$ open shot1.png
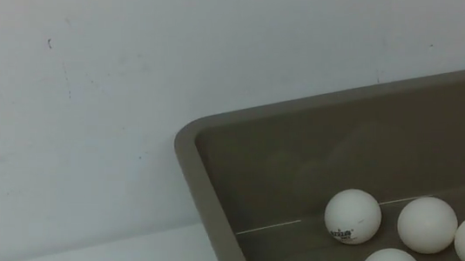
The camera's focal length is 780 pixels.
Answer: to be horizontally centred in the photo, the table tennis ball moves left.
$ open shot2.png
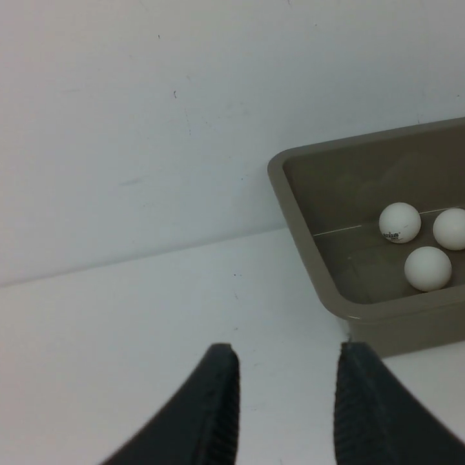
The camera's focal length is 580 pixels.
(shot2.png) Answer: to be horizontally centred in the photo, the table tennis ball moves left.
